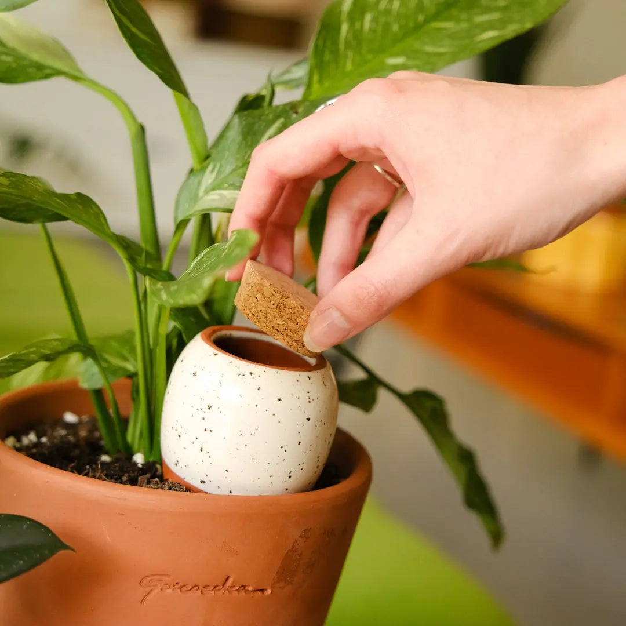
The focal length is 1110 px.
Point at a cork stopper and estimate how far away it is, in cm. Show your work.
Pixel: (276, 305)
Edges: (246, 264), (316, 355)
Apparent span = sqrt((316 - 246)**2 + (355 - 264)**2) = 115 px
Physical span ~ 4.0 cm
Depth = focal length * physical span / apparent span = 1110 * 4.0 / 115 = 38.6 cm
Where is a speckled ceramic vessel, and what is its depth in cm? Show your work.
Pixel: (247, 415)
Edges: (163, 405), (336, 425)
Apparent span = sqrt((336 - 163)**2 + (425 - 405)**2) = 174 px
Physical span ~ 6.0 cm
Depth = focal length * physical span / apparent span = 1110 * 6.0 / 174 = 38.3 cm
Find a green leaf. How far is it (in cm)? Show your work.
Pixel: (440, 439)
Edges: (341, 345), (502, 538)
Apparent span = sqrt((502 - 341)**2 + (538 - 345)**2) = 251 px
Physical span ~ 10.7 cm
Depth = focal length * physical span / apparent span = 1110 * 10.7 / 251 = 47.3 cm
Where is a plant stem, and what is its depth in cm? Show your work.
Pixel: (80, 333)
Edges: (43, 224), (118, 451)
Apparent span = sqrt((118 - 43)**2 + (451 - 224)**2) = 239 px
Physical span ~ 9.4 cm
Depth = focal length * physical span / apparent span = 1110 * 9.4 / 239 = 43.7 cm
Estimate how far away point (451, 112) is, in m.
0.375
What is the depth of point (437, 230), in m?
0.375
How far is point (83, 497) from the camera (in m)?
0.362
